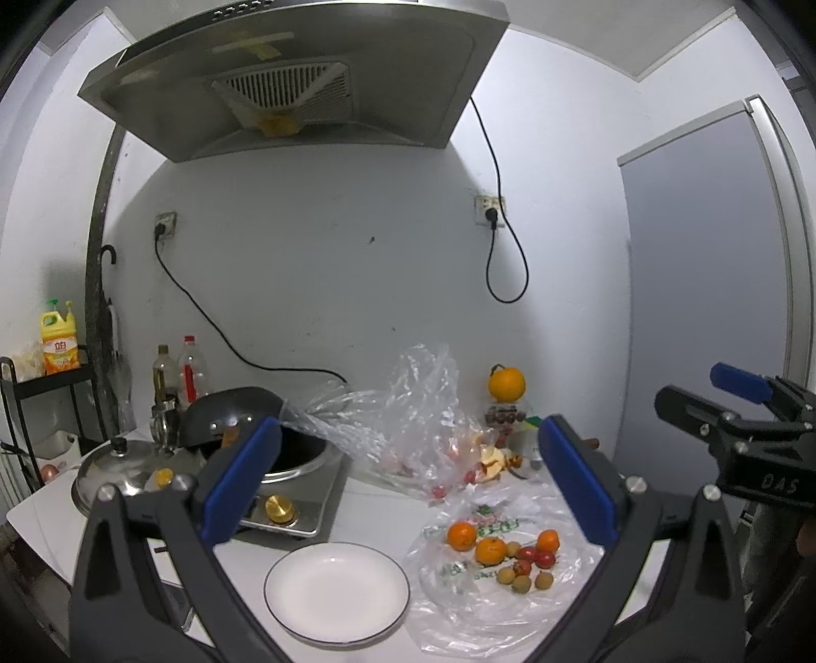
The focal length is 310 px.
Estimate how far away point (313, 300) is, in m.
0.801
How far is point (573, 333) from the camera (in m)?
0.884
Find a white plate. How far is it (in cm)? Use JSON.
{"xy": [335, 592], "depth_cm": 28.1}
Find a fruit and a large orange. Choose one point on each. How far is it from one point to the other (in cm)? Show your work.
Fruit: at (460, 532), depth ≈ 38.0 cm
Large orange: at (505, 385), depth ≈ 73.2 cm
Offset in the image plane ≈ 22.9 cm
Depth offset = 73.2 - 38.0 = 35.2 cm
Total distance = sqrt(offset in the image plane^2 + depth offset^2) = sqrt(22.9^2 + 35.2^2) = 42.0 cm
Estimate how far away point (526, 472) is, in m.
0.571
